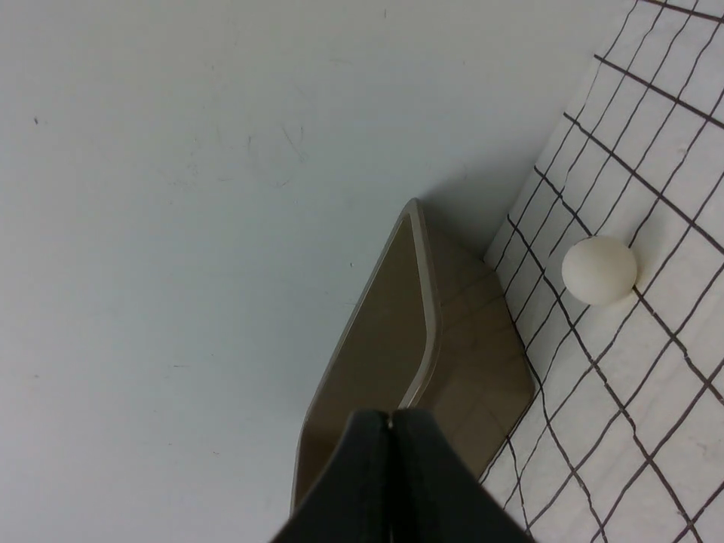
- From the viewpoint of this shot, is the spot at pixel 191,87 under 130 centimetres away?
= Yep.
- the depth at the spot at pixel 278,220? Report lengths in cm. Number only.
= 62
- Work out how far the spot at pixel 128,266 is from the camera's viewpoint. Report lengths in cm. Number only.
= 64
